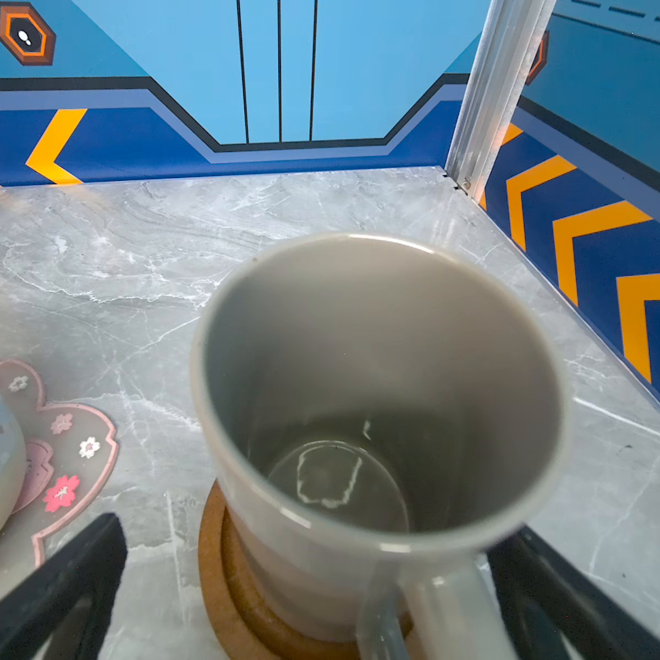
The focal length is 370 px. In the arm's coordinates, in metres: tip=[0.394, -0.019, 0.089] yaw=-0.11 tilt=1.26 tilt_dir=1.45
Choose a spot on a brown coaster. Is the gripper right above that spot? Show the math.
Brown coaster: pixel (253, 636)
Where the gripper would land: (295, 602)
Offset right in the image ≈ -0.016 m
Offset up in the image ≈ -0.011 m
Image right, in the arm's axes = (cos(yaw), sin(yaw)) = (cos(-0.11), sin(-0.11)) = (0.994, -0.110)
Image up, in the arm's axes = (-sin(yaw), cos(yaw)) = (0.110, 0.994)
Move = offset right * image right + offset up * image up = -0.016 * (0.994, -0.110) + (-0.011) * (0.110, 0.994) = (-0.017, -0.009) m
New position = tip + move = (0.394, -0.019) + (-0.017, -0.009) = (0.377, -0.028) m
Distance to move = sqrt((-0.017)^2 + (-0.009)^2) = 0.019 m
Lined up (within 0.02 m)? 0.019 < 0.02, so yes
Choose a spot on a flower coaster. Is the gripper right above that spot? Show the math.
Flower coaster: pixel (70, 434)
Where the gripper would land: (295, 602)
Offset right in the image ≈ -0.118 m
Offset up in the image ≈ 0.068 m
Image right, in the arm's axes = (cos(yaw), sin(yaw)) = (cos(-0.11), sin(-0.11)) = (0.994, -0.110)
Image up, in the arm's axes = (-sin(yaw), cos(yaw)) = (0.110, 0.994)
Move = offset right * image right + offset up * image up = -0.118 * (0.994, -0.110) + 0.068 * (0.110, 0.994) = (-0.110, 0.081) m
New position = tip + move = (0.394, -0.019) + (-0.110, 0.081) = (0.284, 0.062) m
Distance to move = sqrt((-0.110)^2 + 0.081^2) = 0.137 m
Lined up (within 0.02 m)? 0.137 >= 0.02, so no
